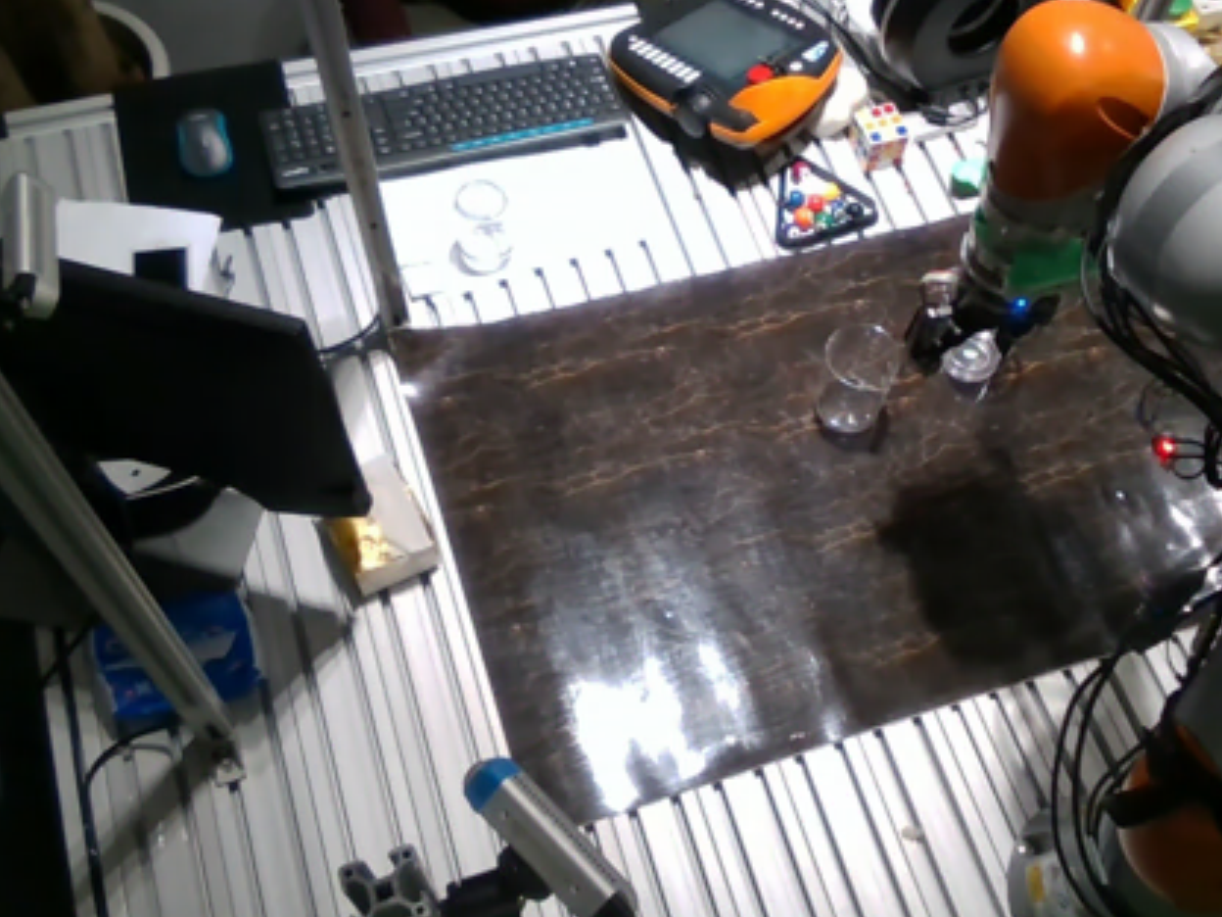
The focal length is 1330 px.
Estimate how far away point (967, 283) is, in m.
1.21
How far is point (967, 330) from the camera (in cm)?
125.4
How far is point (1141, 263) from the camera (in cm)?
87.6
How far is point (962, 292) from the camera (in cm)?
122.2
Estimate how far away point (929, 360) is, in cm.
130.3
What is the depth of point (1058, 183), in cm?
101.8
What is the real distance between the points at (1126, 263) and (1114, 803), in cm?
39.8
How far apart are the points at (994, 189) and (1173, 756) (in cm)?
46.6
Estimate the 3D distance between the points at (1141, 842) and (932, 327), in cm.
50.4
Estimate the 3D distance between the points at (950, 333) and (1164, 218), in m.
0.42
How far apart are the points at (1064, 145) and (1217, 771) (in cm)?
45.9
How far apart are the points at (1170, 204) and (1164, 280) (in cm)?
4.8
